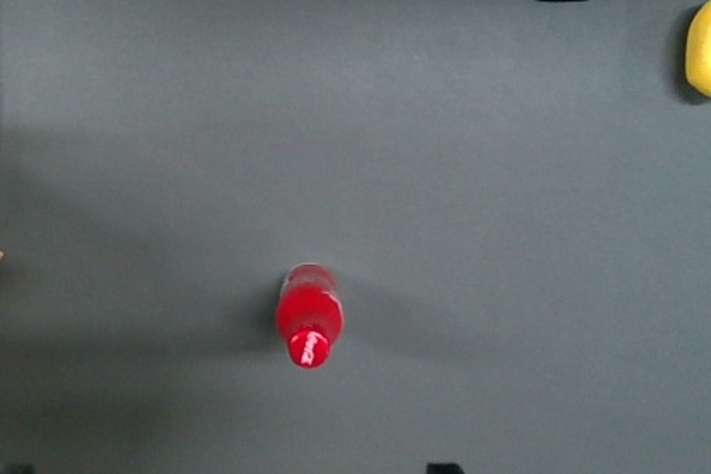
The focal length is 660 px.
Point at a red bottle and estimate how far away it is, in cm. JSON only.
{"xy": [309, 309], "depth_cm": 47.2}
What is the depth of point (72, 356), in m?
0.642
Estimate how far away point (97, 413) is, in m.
0.650
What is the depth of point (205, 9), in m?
0.585
